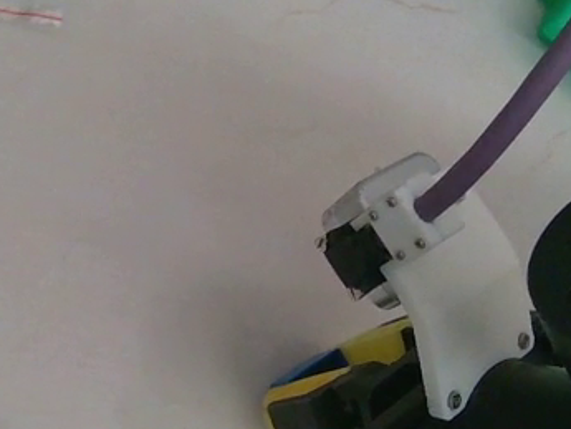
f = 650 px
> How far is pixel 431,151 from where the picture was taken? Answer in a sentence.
From the look of it, pixel 431,151 is 396mm from the camera.
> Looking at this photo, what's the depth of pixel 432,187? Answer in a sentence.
Pixel 432,187 lies at roughly 195mm from the camera.
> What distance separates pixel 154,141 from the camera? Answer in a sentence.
Pixel 154,141 has a depth from the camera of 321mm.
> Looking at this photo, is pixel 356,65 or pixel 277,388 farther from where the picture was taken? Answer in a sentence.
Between pixel 356,65 and pixel 277,388, the object deeper in the scene is pixel 356,65.
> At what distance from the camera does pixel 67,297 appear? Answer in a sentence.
Pixel 67,297 is at a depth of 278mm.
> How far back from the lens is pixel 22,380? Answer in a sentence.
From where the picture was taken, pixel 22,380 is about 258mm away.
